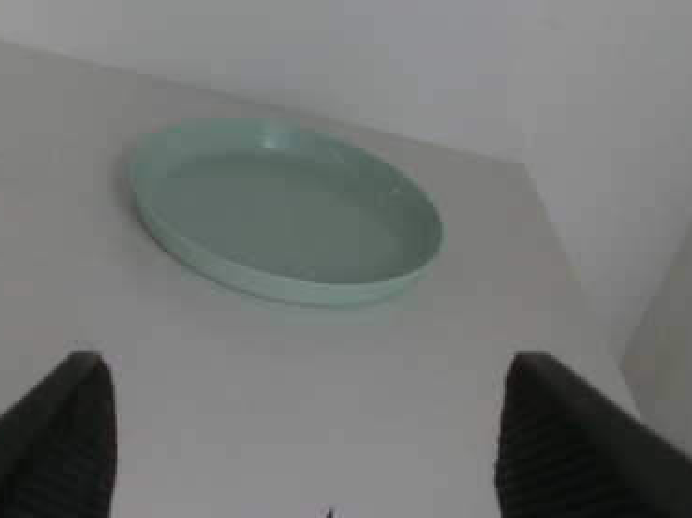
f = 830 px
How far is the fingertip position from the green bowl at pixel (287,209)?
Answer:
approx. 394mm
